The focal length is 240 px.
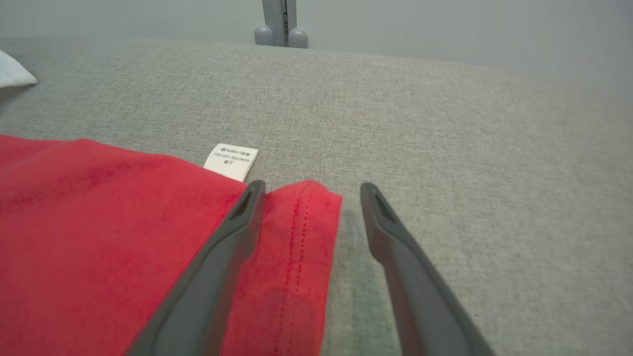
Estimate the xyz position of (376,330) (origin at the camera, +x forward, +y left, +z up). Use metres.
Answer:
(0.099, -0.025, -0.065)

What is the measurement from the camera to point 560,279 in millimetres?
112

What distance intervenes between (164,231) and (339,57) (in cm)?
19.9

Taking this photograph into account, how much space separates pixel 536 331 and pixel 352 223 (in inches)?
3.66

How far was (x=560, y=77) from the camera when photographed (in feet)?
0.74

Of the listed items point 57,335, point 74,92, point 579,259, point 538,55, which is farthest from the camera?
point 538,55

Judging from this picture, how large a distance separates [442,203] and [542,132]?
11.4cm

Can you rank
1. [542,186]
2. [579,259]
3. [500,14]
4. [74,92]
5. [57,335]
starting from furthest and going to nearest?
[500,14] > [74,92] > [542,186] > [579,259] > [57,335]

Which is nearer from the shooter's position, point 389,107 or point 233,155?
point 233,155

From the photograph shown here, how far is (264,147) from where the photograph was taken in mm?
150

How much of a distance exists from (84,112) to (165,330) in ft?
0.62

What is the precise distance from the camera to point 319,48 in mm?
498

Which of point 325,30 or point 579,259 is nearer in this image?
point 579,259

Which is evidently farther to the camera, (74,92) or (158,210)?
(74,92)

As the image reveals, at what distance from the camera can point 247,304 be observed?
98 millimetres

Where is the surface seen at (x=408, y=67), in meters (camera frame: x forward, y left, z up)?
(0.217, -0.084, 0.098)

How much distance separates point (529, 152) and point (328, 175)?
0.14m

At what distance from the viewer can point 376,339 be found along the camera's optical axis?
97mm

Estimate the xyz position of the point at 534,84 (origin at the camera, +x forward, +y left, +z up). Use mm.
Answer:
(214, -201, 83)

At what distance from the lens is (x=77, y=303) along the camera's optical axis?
0.10 meters

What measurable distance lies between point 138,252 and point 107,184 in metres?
0.04

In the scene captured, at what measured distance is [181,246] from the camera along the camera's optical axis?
10.9 cm

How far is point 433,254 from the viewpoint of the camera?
0.12 m
